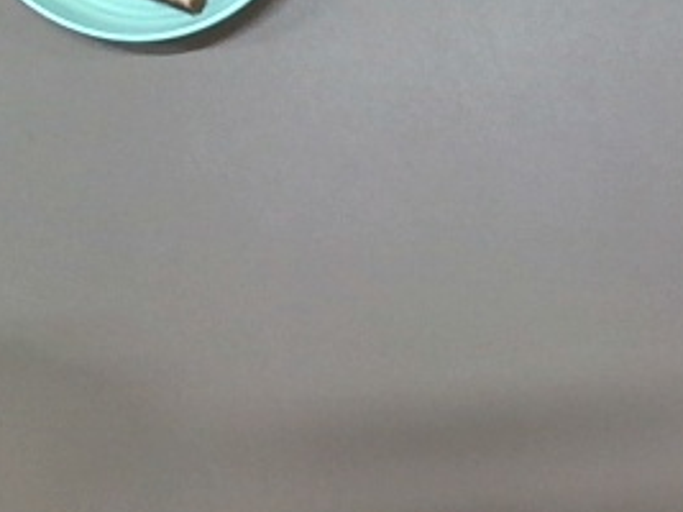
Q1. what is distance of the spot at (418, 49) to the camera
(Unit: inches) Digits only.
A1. 21.7

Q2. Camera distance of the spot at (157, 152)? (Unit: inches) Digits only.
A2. 22.8

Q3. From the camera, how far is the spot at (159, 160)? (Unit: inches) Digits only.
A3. 22.8

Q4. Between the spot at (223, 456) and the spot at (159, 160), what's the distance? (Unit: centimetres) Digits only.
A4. 17.3

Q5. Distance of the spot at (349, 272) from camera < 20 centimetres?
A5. no

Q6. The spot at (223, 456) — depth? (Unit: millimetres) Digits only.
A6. 587

